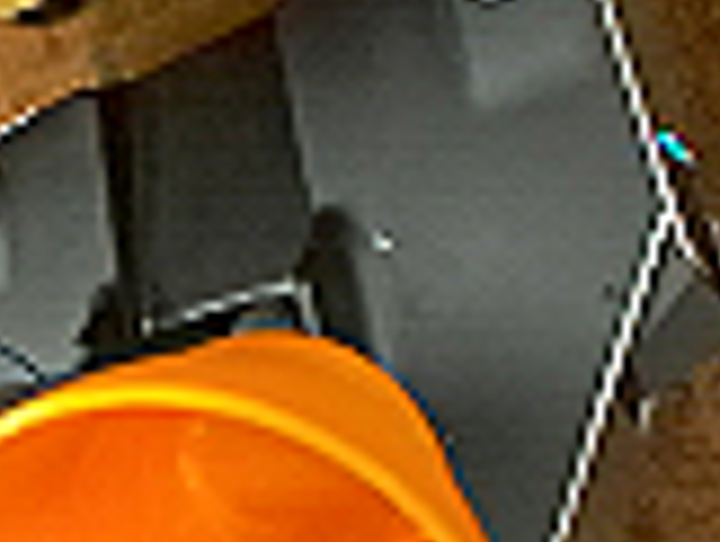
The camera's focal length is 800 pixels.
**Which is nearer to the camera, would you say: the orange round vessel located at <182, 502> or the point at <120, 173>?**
orange round vessel located at <182, 502>

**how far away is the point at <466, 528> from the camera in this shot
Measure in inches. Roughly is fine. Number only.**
5

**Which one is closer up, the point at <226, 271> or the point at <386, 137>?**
point at <386, 137>

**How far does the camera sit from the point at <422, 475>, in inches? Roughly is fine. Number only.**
5

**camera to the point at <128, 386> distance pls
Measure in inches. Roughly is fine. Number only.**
5

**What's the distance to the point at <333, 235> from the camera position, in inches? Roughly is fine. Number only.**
22

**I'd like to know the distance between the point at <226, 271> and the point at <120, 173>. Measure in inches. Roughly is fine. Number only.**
6

